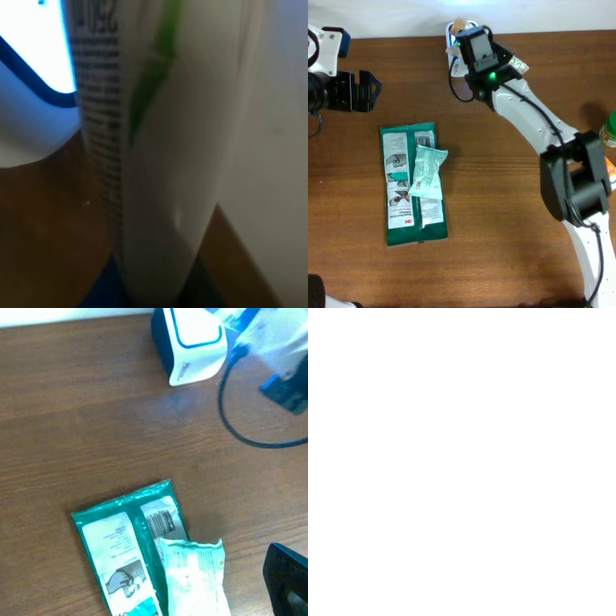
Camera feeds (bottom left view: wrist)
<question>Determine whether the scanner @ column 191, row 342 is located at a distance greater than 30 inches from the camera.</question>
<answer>nope</answer>
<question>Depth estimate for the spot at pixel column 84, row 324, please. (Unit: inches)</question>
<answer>17.2 inches</answer>
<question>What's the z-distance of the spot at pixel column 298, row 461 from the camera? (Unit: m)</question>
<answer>0.475 meters</answer>
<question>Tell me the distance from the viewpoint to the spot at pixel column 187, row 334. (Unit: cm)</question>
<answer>39.4 centimeters</answer>
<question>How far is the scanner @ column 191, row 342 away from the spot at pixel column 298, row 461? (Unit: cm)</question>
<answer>26.1 centimeters</answer>
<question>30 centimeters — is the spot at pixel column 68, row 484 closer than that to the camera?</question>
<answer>nope</answer>
